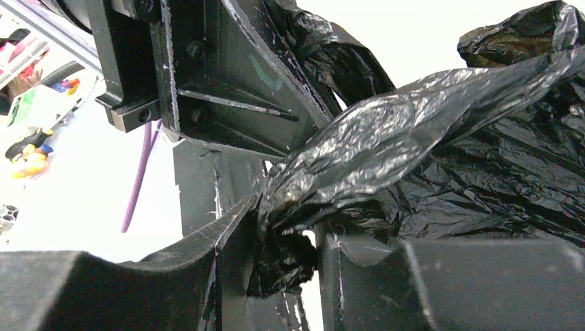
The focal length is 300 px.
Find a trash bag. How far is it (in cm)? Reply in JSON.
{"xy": [342, 68], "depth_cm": 11.6}
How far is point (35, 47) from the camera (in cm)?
95.2
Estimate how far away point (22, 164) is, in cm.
57.2
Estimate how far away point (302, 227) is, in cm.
10.0
